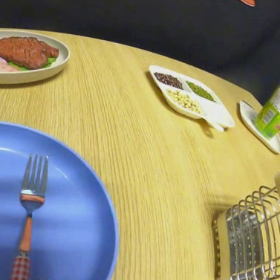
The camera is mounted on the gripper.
How far is the blue plate located at (69,237) from me, looking through this camera? About 17 cm.
How far is the fork located at (24,244) from me, looking through this camera? About 14 cm.
How far is the spot at pixel (60,142) from me, looking through this camera? About 21 cm.
How far is the spot at pixel (8,151) from me, looking through this camera? About 20 cm.
How far is the spot at pixel (107,110) from me, looking through this camera? About 33 cm.
How far is the spot at pixel (18,193) from me, looking through this camera? About 18 cm.
